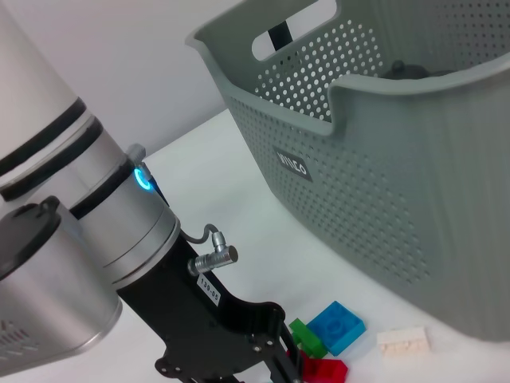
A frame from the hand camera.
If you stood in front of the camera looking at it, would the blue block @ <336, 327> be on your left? Yes
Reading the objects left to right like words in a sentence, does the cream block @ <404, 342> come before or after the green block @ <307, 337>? After
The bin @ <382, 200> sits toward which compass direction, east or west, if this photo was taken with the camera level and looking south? West
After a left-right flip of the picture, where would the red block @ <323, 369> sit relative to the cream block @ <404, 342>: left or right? Right
